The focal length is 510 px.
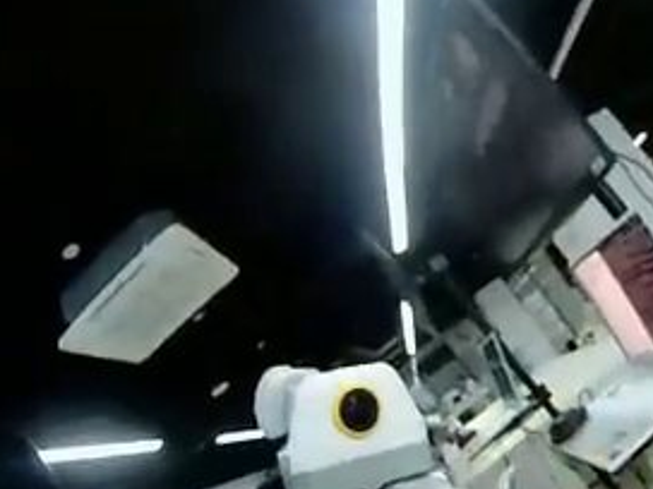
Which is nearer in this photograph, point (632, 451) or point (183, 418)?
point (632, 451)

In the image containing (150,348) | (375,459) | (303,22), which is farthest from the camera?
(150,348)

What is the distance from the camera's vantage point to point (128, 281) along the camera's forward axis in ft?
8.281

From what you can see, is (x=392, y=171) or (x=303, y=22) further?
(x=392, y=171)

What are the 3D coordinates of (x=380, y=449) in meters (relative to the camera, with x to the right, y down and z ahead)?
(0.024, 0.100, 0.233)

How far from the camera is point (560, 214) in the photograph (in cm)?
70.2

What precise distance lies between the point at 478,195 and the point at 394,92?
1.926m

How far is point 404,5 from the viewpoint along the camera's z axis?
7.231 ft

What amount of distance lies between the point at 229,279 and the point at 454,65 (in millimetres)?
2582

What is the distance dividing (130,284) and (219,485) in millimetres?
4367

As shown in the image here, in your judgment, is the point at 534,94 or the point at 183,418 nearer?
the point at 534,94

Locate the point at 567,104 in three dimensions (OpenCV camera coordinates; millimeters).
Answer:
(264, -178, 537)

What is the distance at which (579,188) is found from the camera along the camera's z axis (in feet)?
1.987

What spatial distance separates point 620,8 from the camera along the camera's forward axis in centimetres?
323.8

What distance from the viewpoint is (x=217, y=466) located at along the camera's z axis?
5.929m

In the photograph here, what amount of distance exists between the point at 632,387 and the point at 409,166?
9.808 feet

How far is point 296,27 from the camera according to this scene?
243.4cm

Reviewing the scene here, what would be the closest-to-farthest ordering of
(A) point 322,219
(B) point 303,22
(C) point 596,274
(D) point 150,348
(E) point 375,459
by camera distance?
(E) point 375,459 → (C) point 596,274 → (B) point 303,22 → (D) point 150,348 → (A) point 322,219

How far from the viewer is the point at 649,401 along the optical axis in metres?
0.617

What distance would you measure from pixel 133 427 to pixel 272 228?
8.362ft

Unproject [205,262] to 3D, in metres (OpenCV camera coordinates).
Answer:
(-0.702, 0.068, 2.869)

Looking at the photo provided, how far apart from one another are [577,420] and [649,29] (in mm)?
4253

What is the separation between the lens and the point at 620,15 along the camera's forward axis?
3.311m
